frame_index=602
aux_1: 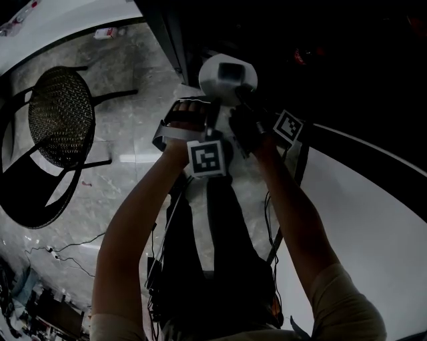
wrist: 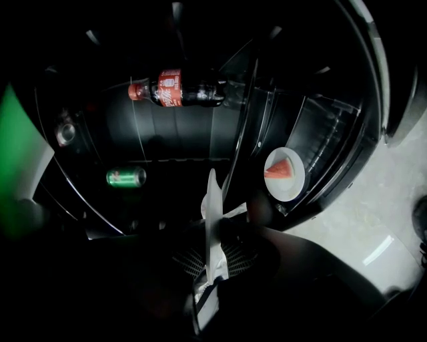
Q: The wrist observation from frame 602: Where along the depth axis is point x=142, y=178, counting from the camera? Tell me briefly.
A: Depth: 25.0 cm.
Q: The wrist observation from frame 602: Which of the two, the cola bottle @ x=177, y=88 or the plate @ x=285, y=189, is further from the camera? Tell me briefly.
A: I'd go with the plate.
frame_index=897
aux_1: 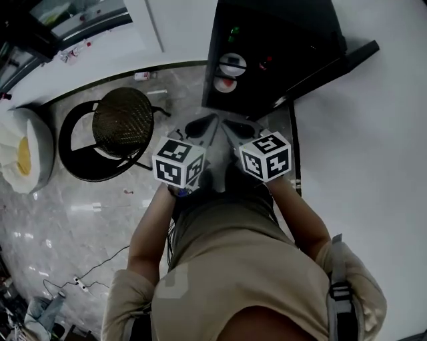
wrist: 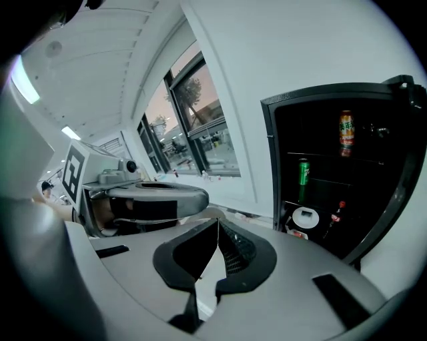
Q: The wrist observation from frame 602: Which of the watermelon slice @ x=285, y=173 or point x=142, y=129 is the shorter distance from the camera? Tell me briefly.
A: The watermelon slice @ x=285, y=173, I think.
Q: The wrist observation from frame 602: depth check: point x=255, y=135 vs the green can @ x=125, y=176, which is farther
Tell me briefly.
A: I'd go with point x=255, y=135.
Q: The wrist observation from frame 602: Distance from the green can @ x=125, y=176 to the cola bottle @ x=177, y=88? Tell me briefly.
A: Around 25.7 cm, point to point.
